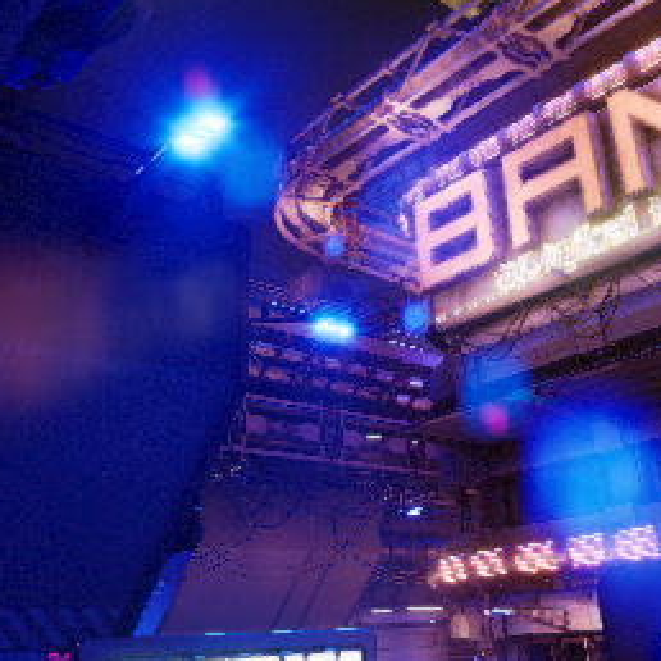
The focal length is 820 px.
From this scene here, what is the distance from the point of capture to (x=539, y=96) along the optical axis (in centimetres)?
3118

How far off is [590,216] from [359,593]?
937 inches

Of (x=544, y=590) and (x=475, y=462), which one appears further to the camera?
(x=475, y=462)

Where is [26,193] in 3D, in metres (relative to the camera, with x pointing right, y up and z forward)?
(-4.07, 1.88, 11.17)

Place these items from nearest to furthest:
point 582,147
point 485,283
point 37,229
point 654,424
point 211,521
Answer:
1. point 37,229
2. point 654,424
3. point 582,147
4. point 485,283
5. point 211,521

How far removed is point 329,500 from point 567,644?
633 inches

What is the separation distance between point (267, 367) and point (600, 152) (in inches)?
626

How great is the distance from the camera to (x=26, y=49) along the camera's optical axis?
7.56 meters

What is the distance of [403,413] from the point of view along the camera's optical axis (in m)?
39.0

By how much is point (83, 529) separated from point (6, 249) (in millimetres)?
4271

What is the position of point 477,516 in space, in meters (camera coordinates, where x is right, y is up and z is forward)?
(4.74, -5.84, 26.37)

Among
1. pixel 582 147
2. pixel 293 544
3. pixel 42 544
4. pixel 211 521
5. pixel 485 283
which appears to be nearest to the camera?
pixel 42 544

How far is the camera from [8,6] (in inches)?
259

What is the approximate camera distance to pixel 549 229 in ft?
82.3

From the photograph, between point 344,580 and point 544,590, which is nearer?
point 544,590

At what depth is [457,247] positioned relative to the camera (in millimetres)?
28043

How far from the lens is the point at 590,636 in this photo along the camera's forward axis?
23130mm

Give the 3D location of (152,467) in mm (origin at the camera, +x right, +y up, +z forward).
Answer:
(-2603, -1986, 12422)

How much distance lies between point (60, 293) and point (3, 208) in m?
1.32

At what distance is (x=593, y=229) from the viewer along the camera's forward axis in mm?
23702

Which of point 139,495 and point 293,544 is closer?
point 139,495

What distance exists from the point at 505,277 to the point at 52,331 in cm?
1786

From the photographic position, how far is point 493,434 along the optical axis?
24961 millimetres
